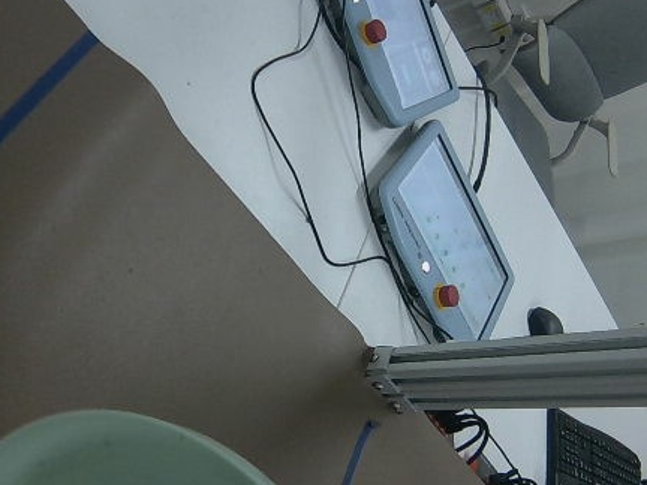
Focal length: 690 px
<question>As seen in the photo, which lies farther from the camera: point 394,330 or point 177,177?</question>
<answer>point 394,330</answer>
